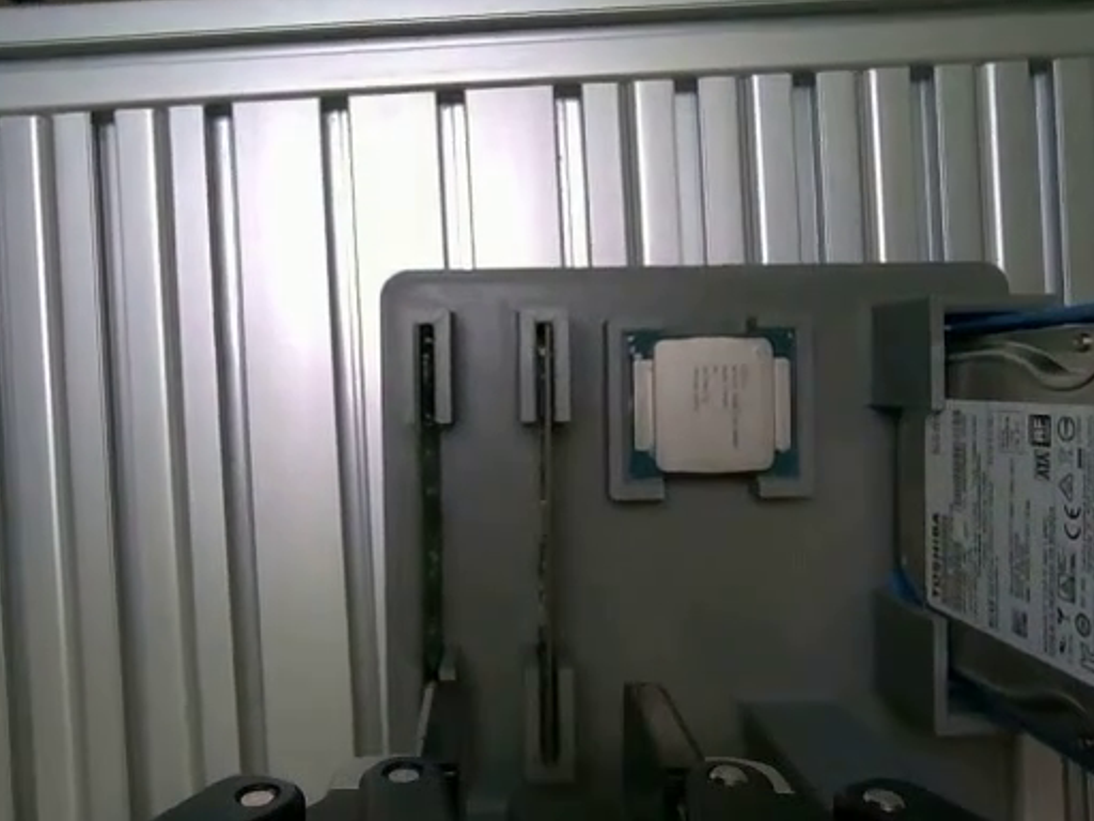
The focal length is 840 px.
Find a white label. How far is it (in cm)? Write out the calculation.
Position in the image: (1018, 471)
Edge pixels: (1019, 403), (1019, 646)
Size in pixels = 646 - 403 = 243 px
Real size ≈ 6.1 cm
Distance from the camera = focal length · real size / size in pixels = 840 · 6.1 / 243 = 21.1 cm
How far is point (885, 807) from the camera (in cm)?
9.0
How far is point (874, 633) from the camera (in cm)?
27.5
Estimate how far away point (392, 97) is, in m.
0.285
